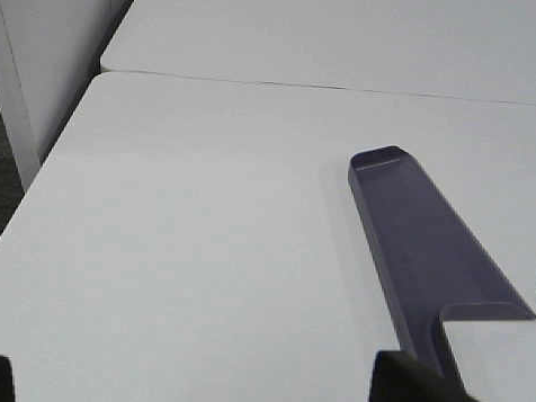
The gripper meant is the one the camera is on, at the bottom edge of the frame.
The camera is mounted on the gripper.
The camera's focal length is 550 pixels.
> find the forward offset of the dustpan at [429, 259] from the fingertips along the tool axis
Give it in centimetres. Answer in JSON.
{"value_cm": 33.9}
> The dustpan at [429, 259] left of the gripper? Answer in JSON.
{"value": false}
